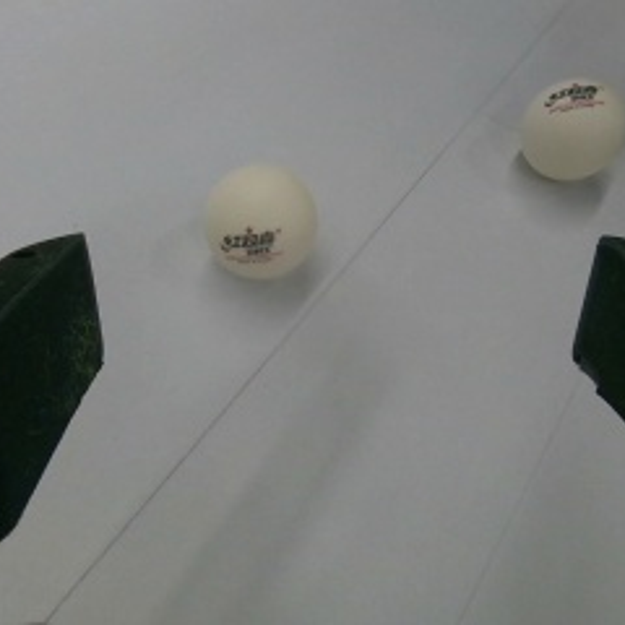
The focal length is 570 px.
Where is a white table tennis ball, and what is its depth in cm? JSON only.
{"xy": [261, 214], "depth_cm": 18.1}
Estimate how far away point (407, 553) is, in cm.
16.3
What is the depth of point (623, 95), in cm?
28.0
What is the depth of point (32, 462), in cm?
7.7
